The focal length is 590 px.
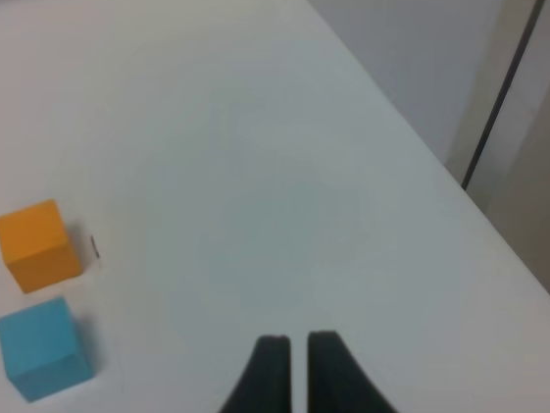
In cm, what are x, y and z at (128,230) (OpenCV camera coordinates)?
(-10.8, 1.7, 43.8)

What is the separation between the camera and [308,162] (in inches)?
18.86

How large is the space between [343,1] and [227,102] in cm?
15.5

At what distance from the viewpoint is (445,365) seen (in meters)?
0.364

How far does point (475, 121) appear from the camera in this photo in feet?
1.488

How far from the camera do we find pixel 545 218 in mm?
430

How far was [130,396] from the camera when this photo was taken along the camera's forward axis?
0.354 metres

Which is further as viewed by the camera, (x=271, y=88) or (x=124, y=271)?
(x=271, y=88)

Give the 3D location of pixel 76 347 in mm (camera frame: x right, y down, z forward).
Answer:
(-114, 81, 340)

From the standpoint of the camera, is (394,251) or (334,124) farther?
(334,124)

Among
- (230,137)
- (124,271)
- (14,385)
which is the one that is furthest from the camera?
(230,137)

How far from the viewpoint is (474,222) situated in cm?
43.6

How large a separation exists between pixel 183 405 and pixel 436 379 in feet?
0.500

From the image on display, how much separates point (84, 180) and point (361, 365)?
25.9 cm

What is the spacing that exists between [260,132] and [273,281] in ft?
0.493

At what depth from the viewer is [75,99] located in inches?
21.11

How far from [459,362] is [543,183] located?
0.475 ft

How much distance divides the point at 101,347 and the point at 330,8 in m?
0.402

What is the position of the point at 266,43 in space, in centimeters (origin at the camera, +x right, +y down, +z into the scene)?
(-0.9, -16.0, 58.5)

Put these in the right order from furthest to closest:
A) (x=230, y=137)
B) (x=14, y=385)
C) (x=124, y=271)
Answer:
(x=230, y=137) > (x=124, y=271) > (x=14, y=385)

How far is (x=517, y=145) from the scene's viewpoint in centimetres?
42.7

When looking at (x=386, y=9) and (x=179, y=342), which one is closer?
(x=179, y=342)

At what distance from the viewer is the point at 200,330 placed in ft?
1.255
